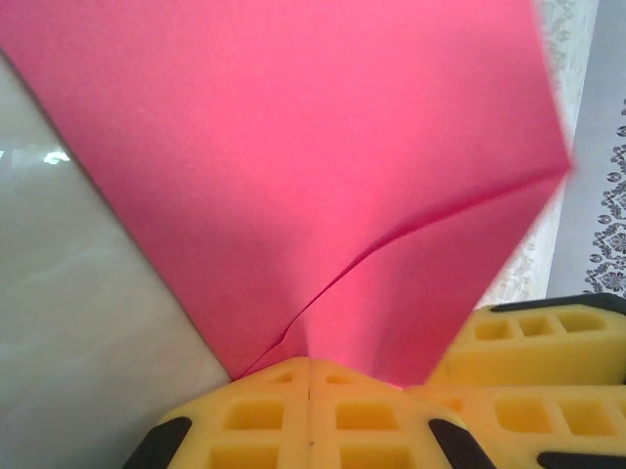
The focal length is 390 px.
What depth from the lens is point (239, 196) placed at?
68 millimetres

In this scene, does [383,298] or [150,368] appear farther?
[383,298]

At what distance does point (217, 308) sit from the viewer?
0.236 feet

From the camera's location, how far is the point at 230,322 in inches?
2.95

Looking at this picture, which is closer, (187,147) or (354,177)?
(187,147)

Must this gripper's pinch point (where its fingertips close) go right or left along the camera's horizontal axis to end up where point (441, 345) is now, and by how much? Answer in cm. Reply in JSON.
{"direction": "right", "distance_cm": 3.4}

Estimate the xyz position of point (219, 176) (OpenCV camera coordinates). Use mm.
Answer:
(-15, -10, 65)

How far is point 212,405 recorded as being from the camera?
68mm

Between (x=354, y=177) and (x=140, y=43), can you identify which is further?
(x=354, y=177)

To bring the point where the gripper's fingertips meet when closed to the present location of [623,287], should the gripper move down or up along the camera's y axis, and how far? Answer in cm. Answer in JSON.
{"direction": "down", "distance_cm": 3.7}

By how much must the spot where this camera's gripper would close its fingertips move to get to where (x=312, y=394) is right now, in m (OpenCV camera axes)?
(0.000, -0.005, -0.022)

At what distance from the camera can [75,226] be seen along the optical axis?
0.171 feet

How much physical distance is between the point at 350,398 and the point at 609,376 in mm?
59

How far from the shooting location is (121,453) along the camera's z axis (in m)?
0.064

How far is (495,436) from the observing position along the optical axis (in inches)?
2.61

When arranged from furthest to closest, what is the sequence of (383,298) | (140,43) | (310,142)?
1. (383,298)
2. (310,142)
3. (140,43)

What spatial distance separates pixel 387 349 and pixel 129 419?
62 millimetres

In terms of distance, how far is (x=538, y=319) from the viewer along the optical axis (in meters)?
0.094

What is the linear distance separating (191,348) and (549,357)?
7.7cm

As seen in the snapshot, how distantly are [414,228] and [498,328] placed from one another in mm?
33

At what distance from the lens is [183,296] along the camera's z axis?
0.067m

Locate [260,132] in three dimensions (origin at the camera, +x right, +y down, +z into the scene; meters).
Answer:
(-0.008, -0.019, 0.069)

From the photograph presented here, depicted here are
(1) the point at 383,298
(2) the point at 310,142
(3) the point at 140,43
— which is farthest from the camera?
(1) the point at 383,298

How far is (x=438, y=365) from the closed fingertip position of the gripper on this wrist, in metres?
0.033

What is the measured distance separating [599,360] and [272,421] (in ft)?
0.233

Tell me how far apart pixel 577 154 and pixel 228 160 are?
0.603 metres

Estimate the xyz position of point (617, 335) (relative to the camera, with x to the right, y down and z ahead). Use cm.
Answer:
(6.6, 2.1, 8.1)
